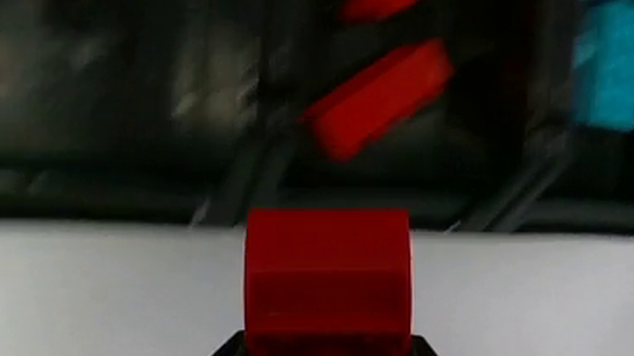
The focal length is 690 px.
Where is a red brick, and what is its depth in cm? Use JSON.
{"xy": [327, 292], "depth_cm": 12.8}
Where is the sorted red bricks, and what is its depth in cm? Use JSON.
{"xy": [379, 100], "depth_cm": 29.4}
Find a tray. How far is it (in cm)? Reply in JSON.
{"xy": [62, 191], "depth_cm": 24.6}
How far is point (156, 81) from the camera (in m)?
0.29
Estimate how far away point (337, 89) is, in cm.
29.5
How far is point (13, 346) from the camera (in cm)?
28.7
